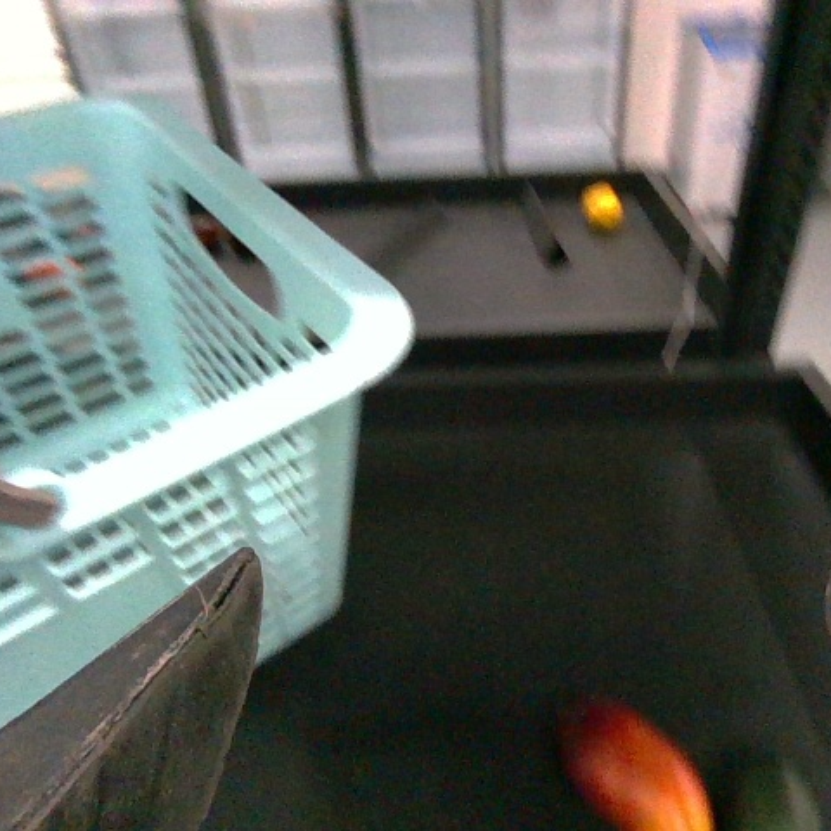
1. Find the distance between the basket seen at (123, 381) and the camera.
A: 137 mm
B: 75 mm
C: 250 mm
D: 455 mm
D
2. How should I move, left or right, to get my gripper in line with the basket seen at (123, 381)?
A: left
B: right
A
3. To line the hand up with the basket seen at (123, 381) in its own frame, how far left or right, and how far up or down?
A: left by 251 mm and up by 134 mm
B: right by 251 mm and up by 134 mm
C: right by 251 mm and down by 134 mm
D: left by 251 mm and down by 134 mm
D
